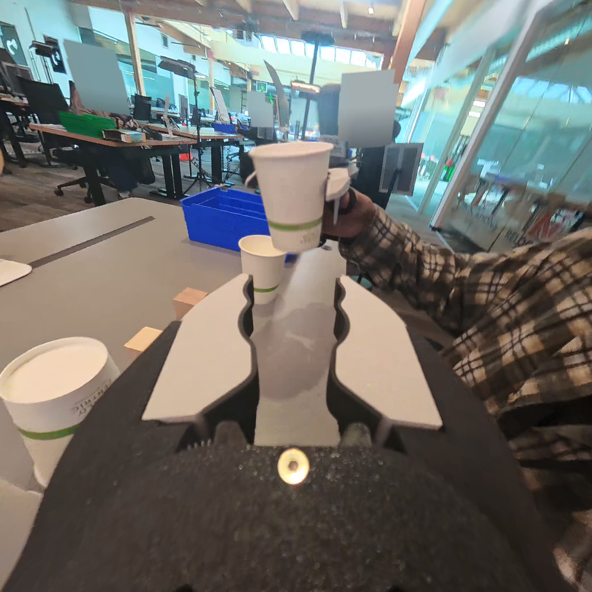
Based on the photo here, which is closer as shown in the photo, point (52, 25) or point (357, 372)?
point (357, 372)

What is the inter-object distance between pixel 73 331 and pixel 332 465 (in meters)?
0.45

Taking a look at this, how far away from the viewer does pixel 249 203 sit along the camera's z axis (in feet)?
2.53

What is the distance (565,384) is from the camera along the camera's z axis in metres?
0.22

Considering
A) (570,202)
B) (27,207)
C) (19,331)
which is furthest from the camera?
(27,207)

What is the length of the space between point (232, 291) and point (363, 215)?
0.32 m

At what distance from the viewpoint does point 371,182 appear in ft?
5.97

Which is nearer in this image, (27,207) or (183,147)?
(27,207)

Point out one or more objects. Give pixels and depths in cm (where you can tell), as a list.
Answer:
- green band [266,290]
- upside-down white cup [54,391]: 17.5 cm
- blue plastic bin [224,218]: 59.4 cm
- grey table [96,263]: 50.3 cm

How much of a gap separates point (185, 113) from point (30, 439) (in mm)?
4853

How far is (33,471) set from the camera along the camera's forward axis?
22.1 centimetres

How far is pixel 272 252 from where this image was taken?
1.528 feet

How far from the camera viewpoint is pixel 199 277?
0.52 meters

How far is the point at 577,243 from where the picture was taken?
303mm

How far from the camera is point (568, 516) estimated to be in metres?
0.19

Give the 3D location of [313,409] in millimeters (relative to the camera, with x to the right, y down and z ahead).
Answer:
(22, 144, 315)

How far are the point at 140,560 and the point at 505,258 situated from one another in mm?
494

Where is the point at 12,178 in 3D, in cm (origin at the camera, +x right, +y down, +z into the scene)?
(-328.0, -135.5, 287.7)
